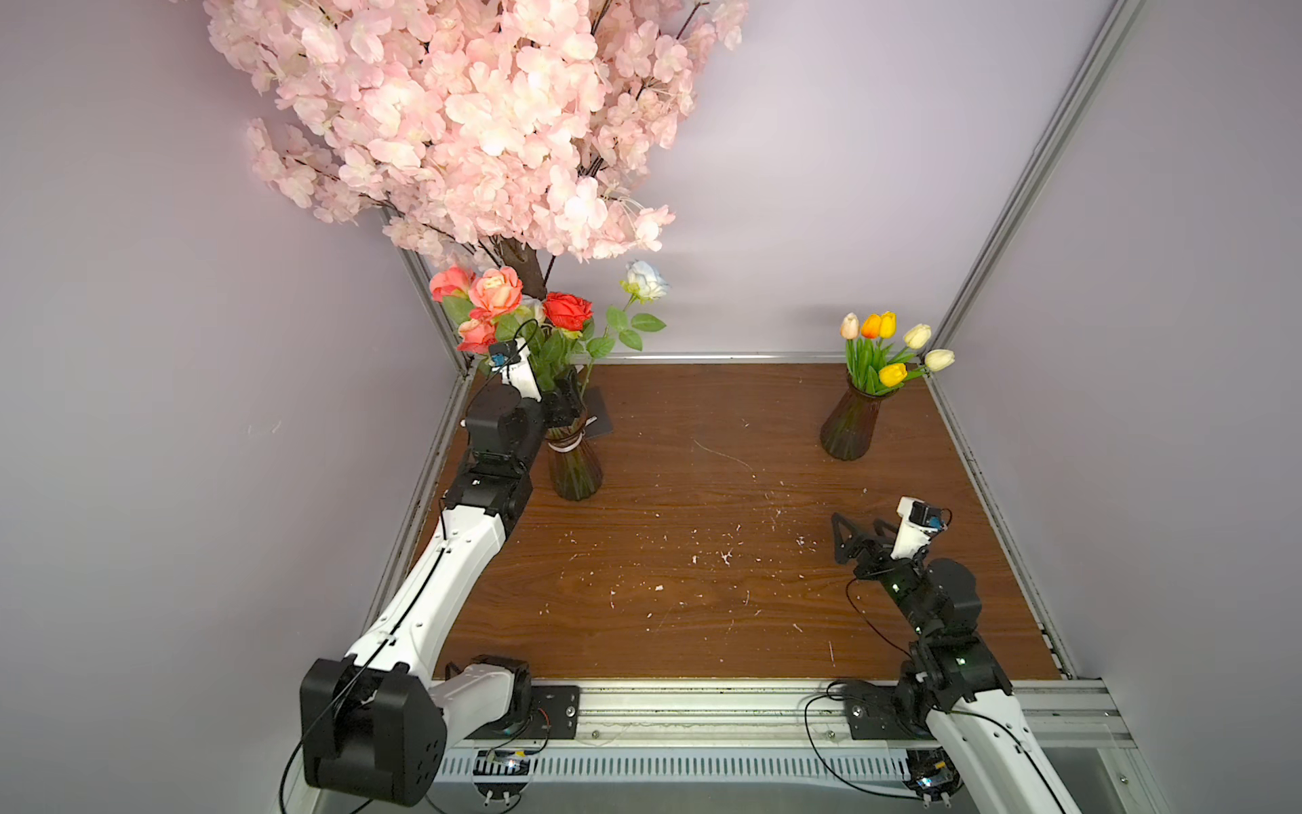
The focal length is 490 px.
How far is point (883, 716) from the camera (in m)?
0.74
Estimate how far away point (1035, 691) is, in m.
0.78
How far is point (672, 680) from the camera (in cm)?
77.8
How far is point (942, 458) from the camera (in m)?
1.06
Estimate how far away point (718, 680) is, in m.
0.78
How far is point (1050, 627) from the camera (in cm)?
87.0
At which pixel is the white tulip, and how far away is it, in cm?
(937, 358), 83.1 cm
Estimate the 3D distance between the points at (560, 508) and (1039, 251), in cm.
102.3
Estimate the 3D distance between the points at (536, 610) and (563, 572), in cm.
7.7
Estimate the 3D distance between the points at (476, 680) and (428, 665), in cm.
18.5
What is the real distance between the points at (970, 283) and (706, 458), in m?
0.68
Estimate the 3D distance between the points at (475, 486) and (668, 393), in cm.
64.5
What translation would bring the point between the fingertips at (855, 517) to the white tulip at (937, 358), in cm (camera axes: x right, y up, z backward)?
14.4, 26.6, -1.4
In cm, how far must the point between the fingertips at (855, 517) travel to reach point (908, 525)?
11.0
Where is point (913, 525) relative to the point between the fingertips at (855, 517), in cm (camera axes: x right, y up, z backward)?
4.2, 1.5, 10.9
